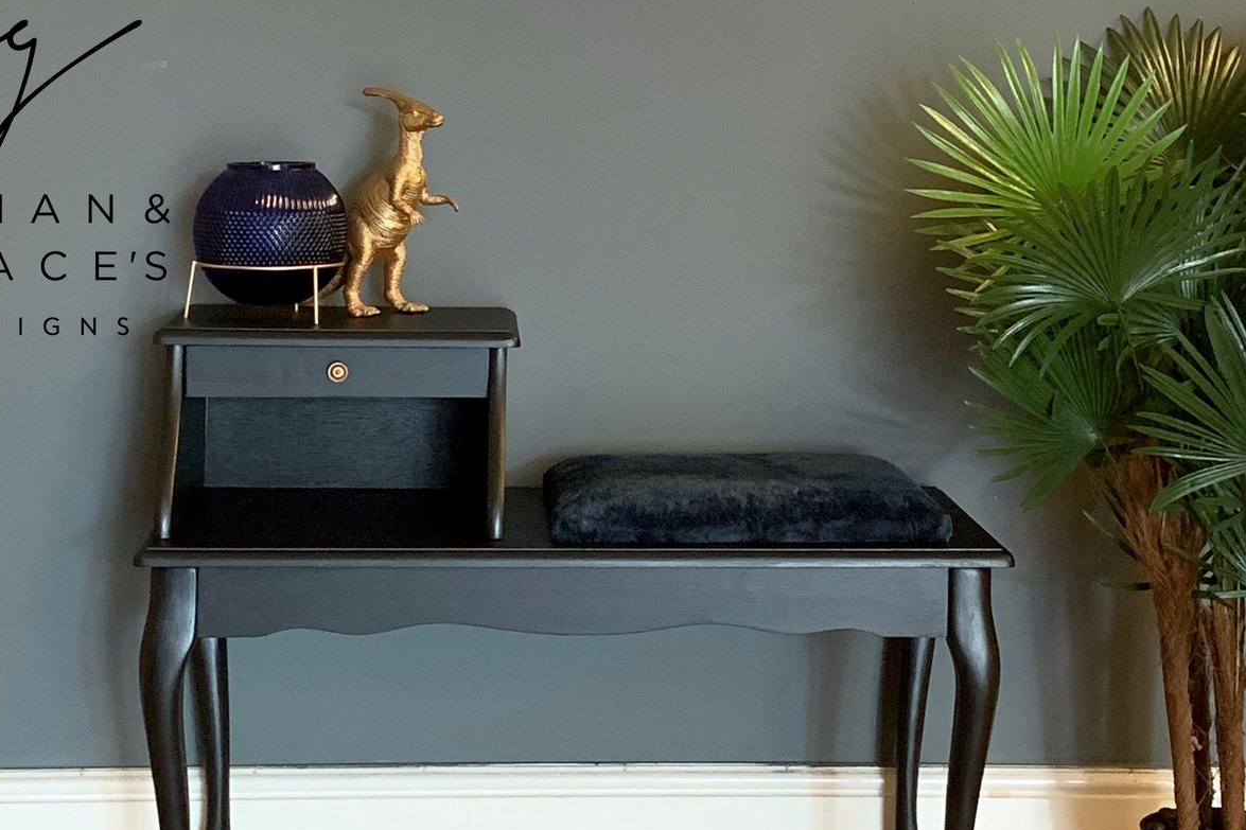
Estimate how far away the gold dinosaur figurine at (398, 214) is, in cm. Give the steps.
Opposite edges: (398, 90), (369, 317)
Real size ~ 32.8 cm
Size in the image = sqrt((398 - 369)**2 + (317 - 90)**2) = 229 px
Focal length ~ 1670 px
Depth = focal length * real size / size in the image = 1670 * 32.8 / 229 = 239.2 cm
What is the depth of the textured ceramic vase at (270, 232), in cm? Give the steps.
Opposite edges: (192, 230), (347, 230)
Real size ~ 21.7 cm
Size in the image = 347 - 192 = 155 px
Depth = focal length * real size / size in the image = 1670 * 21.7 / 155 = 233.8 cm
